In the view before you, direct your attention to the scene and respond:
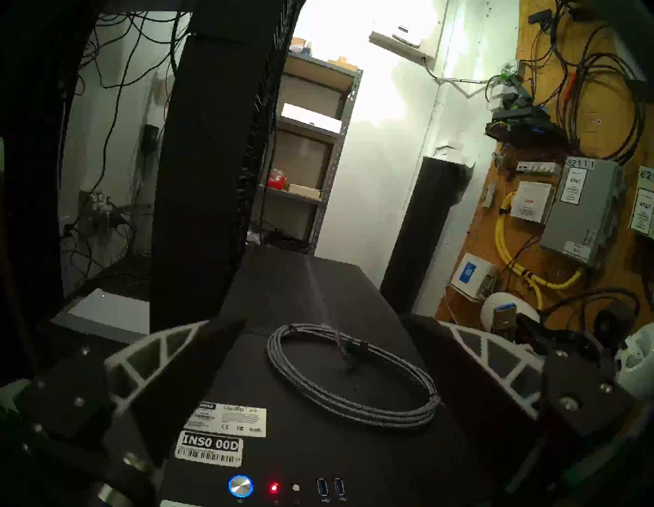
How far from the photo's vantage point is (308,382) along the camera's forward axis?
0.261 metres

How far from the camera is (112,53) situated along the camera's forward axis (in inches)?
30.85

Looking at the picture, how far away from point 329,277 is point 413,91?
1698 mm

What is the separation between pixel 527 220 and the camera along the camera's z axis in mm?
1048

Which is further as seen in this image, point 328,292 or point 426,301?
point 426,301

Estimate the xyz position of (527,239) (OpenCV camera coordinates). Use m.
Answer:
(0.936, -0.055, 1.039)

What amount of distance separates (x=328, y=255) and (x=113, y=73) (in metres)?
1.640

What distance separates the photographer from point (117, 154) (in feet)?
3.864

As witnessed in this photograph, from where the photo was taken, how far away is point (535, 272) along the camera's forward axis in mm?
977

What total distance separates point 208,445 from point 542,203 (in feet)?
4.373

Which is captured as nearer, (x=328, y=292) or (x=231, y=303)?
(x=231, y=303)

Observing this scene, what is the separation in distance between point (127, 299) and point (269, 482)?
0.877 metres

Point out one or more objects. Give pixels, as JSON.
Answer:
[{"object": "cable", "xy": [350, 375]}]

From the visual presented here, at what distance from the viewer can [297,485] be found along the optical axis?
0.158m

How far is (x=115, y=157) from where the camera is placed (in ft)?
3.814

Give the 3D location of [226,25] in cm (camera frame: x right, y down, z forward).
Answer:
(-15.8, -36.3, 33.1)

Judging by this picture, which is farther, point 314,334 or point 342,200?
point 342,200

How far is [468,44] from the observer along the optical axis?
1.499 metres
